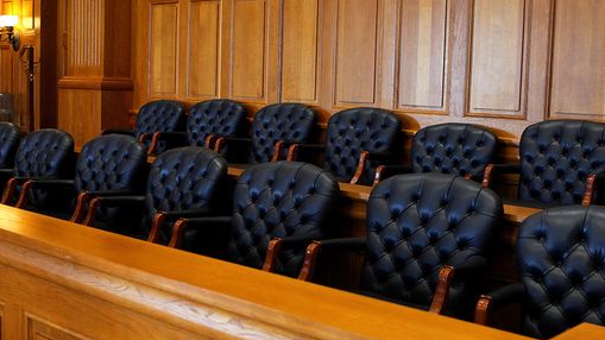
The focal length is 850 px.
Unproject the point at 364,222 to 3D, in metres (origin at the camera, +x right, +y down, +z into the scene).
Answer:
(0.25, 0.22, 3.50)

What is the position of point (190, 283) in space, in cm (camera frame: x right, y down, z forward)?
(-22, 22, 165)

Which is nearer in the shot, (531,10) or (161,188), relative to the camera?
(161,188)

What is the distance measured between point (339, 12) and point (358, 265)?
9.22ft

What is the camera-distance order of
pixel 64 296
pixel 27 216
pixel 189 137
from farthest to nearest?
pixel 189 137
pixel 27 216
pixel 64 296

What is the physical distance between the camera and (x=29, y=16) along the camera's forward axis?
883cm

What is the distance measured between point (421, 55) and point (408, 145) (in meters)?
0.57

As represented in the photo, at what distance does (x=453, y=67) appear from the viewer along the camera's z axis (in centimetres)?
521

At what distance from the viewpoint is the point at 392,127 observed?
5.23m

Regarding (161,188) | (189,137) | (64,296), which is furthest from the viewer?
(189,137)

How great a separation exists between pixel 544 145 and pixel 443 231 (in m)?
1.82

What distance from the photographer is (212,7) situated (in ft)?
22.0

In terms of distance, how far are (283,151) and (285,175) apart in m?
2.16

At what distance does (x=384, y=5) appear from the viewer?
18.2 ft

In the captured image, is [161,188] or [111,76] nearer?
[161,188]

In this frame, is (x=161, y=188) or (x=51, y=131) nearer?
(x=161, y=188)

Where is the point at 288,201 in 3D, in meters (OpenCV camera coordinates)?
(-0.06, 0.13, 3.42)

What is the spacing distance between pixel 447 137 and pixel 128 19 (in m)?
3.52

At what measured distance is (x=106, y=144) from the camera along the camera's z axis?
465 cm

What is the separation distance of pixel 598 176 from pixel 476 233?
5.13ft

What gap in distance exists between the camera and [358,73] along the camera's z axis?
5.71m

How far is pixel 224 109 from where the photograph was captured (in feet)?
20.4

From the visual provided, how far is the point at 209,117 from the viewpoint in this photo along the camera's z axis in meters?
6.25
